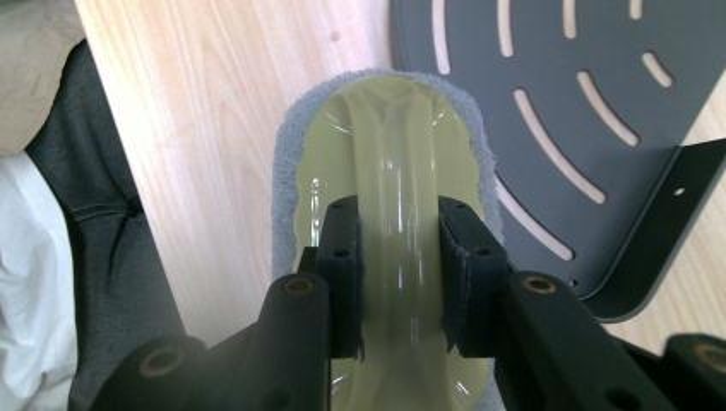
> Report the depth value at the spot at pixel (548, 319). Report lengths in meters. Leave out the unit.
0.061
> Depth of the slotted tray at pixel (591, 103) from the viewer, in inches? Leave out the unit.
8.9
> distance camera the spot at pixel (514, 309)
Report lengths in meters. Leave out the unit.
0.067
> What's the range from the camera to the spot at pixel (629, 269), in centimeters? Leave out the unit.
21.1
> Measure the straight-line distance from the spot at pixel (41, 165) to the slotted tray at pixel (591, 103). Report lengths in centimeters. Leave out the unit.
41.0
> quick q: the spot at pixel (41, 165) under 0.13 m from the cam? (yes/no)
No.
